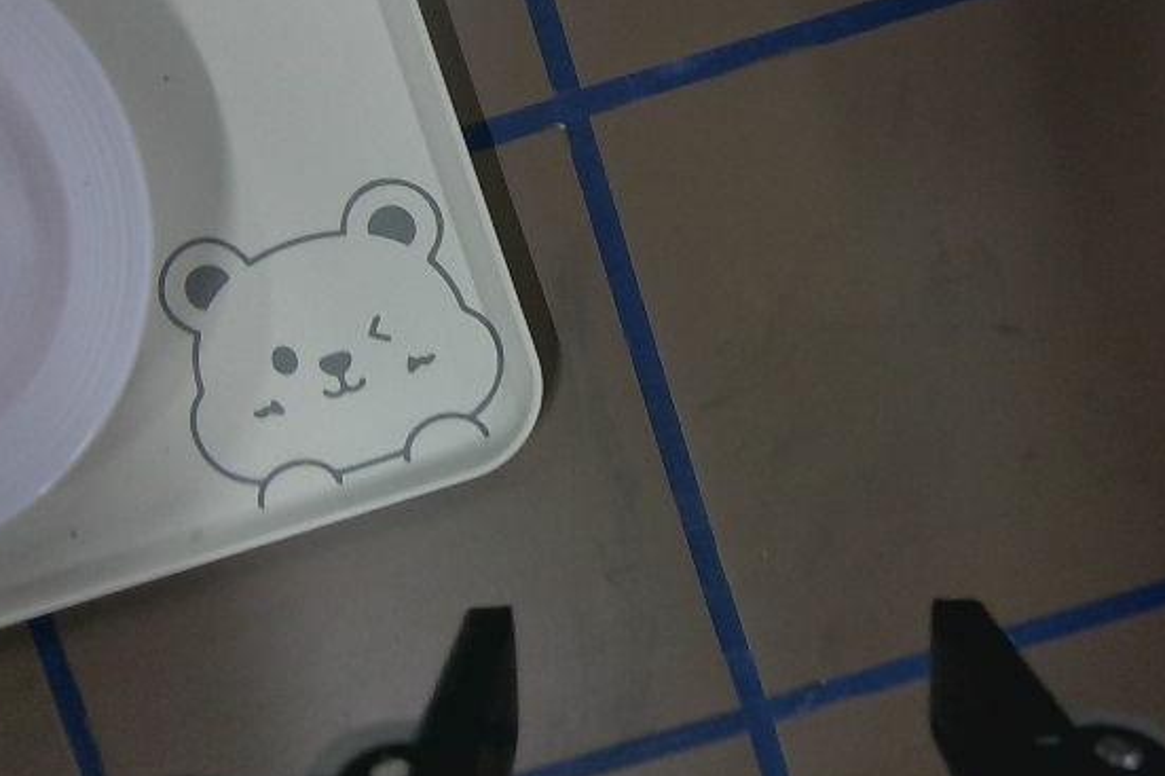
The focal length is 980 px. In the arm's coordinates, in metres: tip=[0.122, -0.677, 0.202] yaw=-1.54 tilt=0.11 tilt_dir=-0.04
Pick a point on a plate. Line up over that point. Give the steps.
Plate: at (58, 199)
Spot straight below the gripper: (678, 452)
Gap right in the picture ≈ -0.218 m
Gap up in the picture ≈ 0.098 m
Picture right, in the arm's axes = (cos(yaw), sin(yaw)) = (cos(-1.54), sin(-1.54)) = (0.031, -1.000)
Picture up, in the arm's axes = (-sin(yaw), cos(yaw)) = (1.000, 0.031)
Move = gap right × picture right + gap up × picture up = -0.218 × (0.031, -1.000) + 0.098 × (1.000, 0.031) = (0.091, 0.221) m
New position = tip + move = (0.122, -0.677) + (0.091, 0.221) = (0.213, -0.456) m
Length of the move = √(0.091² + 0.221²) = 0.239 m
Already lined up (within 0.02 m)? 0.239 ≥ 0.02, so no
